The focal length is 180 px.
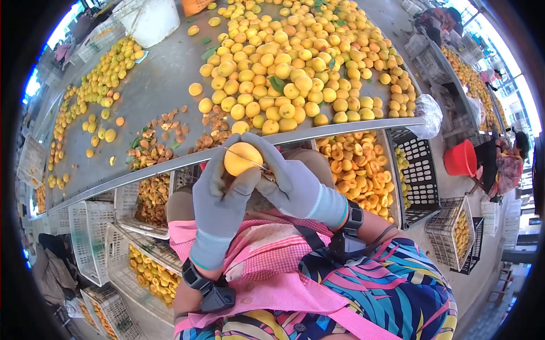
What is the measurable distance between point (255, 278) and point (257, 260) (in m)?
0.07

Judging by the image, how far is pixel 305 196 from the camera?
223 mm

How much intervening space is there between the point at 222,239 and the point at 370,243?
0.822ft

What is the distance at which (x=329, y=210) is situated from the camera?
245mm

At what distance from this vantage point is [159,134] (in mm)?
436

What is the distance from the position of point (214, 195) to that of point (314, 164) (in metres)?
0.27

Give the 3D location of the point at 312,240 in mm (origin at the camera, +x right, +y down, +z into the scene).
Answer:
(67, 133, 342)

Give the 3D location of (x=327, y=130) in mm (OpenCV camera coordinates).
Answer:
(138, -134, 486)

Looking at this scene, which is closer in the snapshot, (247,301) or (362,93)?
(247,301)

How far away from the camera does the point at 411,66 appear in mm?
1249

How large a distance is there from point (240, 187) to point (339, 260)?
0.19 meters

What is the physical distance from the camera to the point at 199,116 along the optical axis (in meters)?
0.45

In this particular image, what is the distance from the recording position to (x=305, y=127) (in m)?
0.50

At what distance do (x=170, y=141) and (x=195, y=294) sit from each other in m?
0.43

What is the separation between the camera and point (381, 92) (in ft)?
1.75

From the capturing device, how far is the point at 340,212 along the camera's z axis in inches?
9.83

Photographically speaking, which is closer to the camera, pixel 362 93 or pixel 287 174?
pixel 287 174

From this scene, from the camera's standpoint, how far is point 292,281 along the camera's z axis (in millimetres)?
205

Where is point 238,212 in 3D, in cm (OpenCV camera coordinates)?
(-5.1, 4.4, 20.3)

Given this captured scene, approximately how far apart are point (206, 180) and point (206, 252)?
94 millimetres
